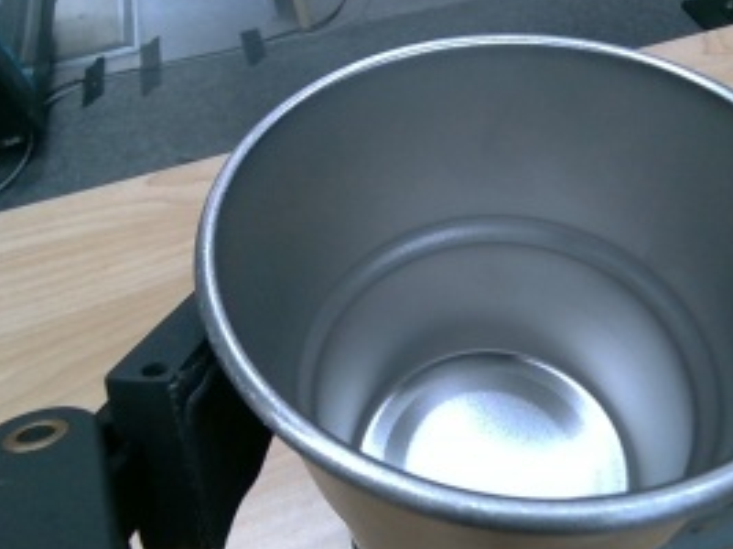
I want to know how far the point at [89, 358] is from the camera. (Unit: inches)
About 12.2 inches.

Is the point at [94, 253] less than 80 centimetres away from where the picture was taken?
Yep

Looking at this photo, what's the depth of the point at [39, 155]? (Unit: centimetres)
139.0 centimetres, roughly.

